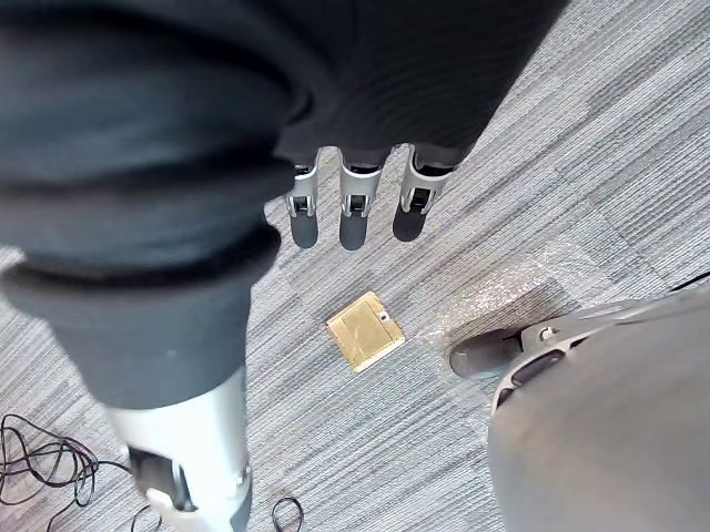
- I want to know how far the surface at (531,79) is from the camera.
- Around 58.2 cm.
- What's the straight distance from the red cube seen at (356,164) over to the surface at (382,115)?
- Not in frame.
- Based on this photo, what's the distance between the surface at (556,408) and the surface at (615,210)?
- Around 54.1 cm.
